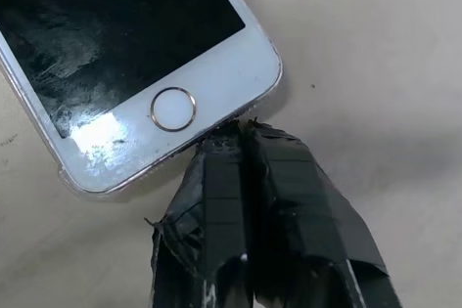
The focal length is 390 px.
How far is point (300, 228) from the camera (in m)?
0.06
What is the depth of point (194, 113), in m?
0.09
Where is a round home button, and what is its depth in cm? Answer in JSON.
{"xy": [173, 110], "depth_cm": 9.2}
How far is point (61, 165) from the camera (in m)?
0.09
